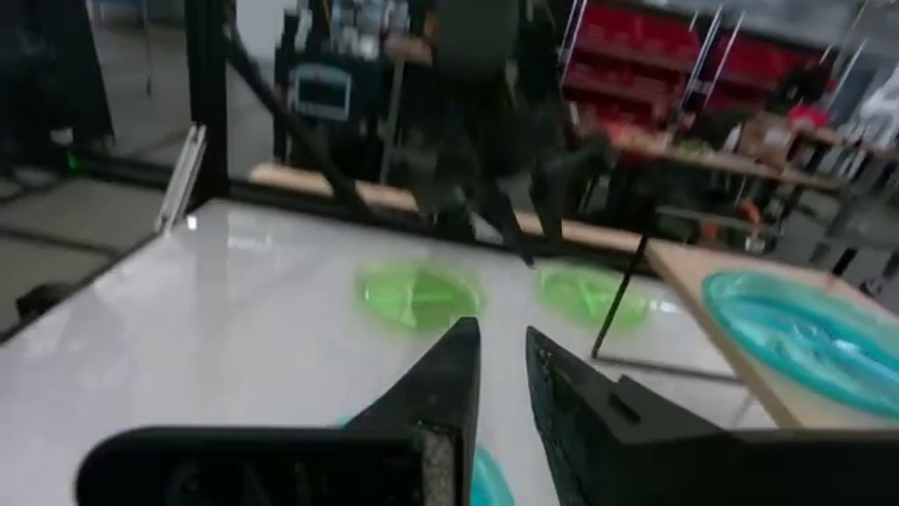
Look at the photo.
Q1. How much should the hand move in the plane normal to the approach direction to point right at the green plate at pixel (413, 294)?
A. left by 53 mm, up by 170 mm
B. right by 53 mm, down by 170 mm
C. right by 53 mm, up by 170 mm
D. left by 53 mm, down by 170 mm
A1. D

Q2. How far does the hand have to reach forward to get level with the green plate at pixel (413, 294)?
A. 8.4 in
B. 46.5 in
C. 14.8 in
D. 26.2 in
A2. C

